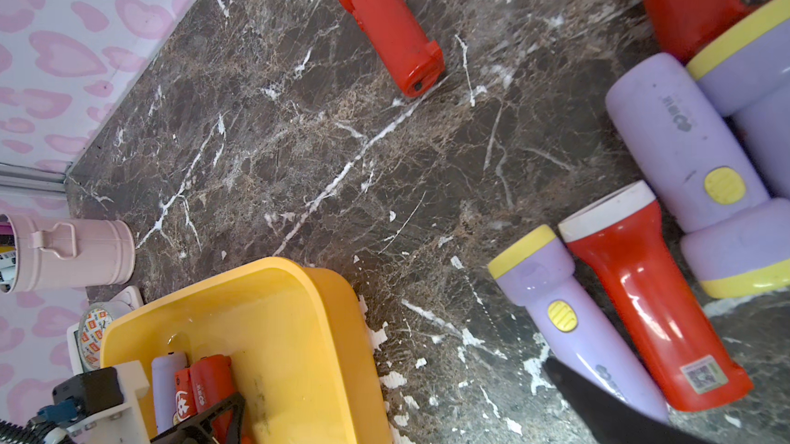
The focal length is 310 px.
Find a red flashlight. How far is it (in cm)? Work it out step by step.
Pixel: (410, 56)
Opposite edges: (370, 40), (410, 12)
Apparent size = sqrt((410 - 370)^2 + (40 - 12)^2) = 49 px
Actual size: about 3.6 cm
Depth = focal length * actual size / apparent size = 310 * 3.6 / 49 = 22.8 cm
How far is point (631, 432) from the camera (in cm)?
6.8
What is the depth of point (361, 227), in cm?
27.8
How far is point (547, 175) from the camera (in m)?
0.22
